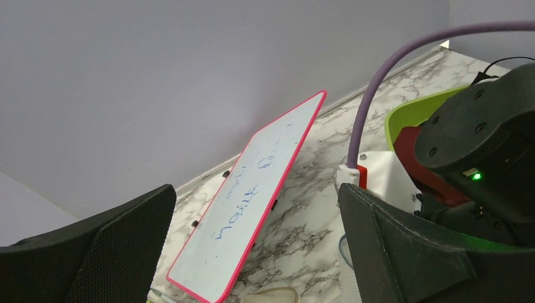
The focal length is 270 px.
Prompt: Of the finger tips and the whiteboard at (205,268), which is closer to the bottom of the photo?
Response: the whiteboard at (205,268)

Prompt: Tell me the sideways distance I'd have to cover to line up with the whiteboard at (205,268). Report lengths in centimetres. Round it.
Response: left 9

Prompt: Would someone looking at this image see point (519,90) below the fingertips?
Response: no

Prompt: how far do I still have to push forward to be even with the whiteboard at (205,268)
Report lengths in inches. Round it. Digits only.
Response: 2

